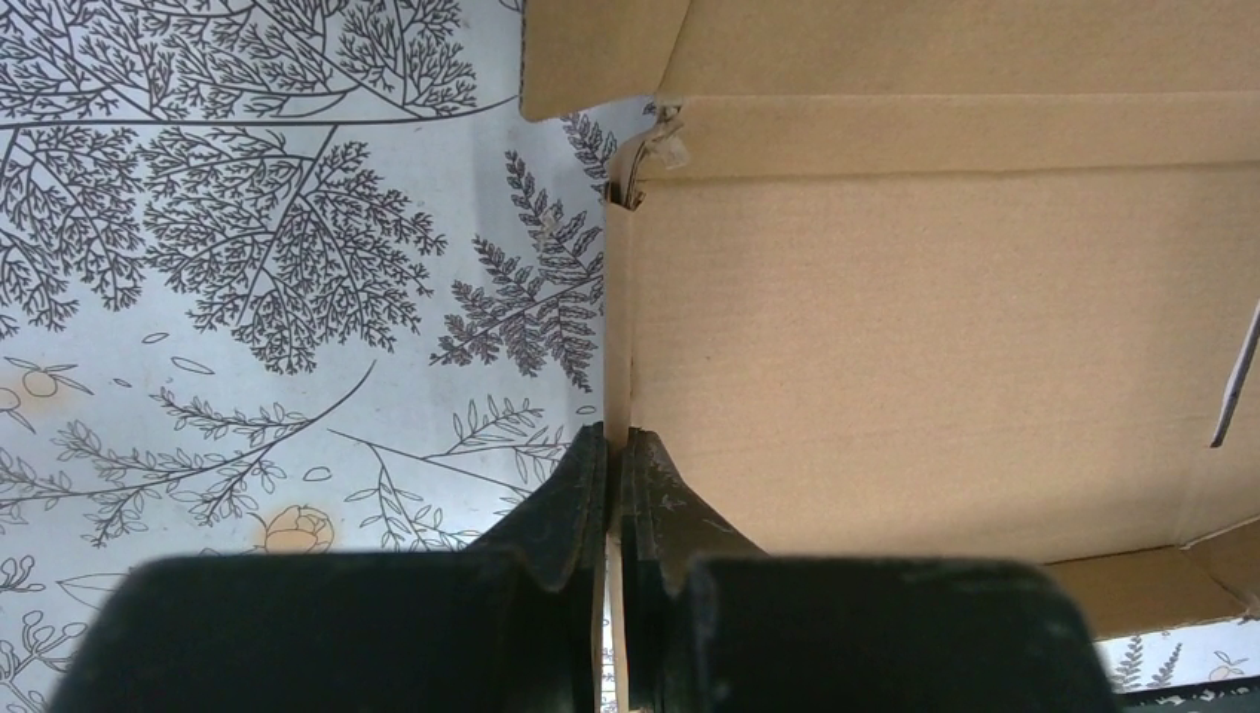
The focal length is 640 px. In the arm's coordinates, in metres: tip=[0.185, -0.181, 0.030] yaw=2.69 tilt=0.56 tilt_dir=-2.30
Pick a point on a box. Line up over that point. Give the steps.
Box: at (933, 278)
Spot straight below the gripper: (610, 406)
Error right in the picture ≈ 0.084 m
Error up in the picture ≈ 0.033 m
Picture right, in the arm's axes = (cos(yaw), sin(yaw)) = (cos(2.69), sin(2.69)) = (-0.900, 0.436)
Picture up, in the arm's axes = (-sin(yaw), cos(yaw)) = (-0.436, -0.900)
Move = error right × picture right + error up × picture up = 0.084 × (-0.900, 0.436) + 0.033 × (-0.436, -0.900) = (-0.090, 0.007) m
Goal = tip + move = (0.185, -0.181) + (-0.090, 0.007) = (0.095, -0.174) m
Distance to move = √((-0.090)² + 0.007²) = 0.090 m
Lined up already (within 0.02 m)? 0.090 ≥ 0.02, so no
